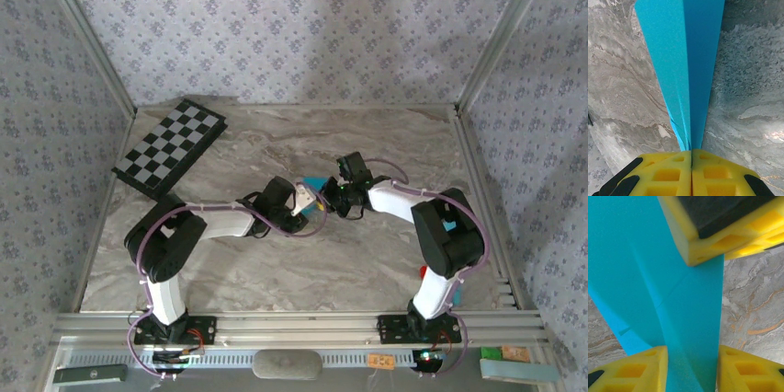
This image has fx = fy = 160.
Query: Robot, how far up or down in your own frame do you need to shift to line up with the paper seen at x=690, y=58 (meters)?
Result: up by 0.049
Query: Where does the paper seen at x=690, y=58 sit laterally compared with the fingertips (meters)?
Result: left by 0.001
Query: From the fingertips, how far forward (along the gripper axis) is the paper seen at x=690, y=58 (meters)? Leave out the unit.
Result: 0.035
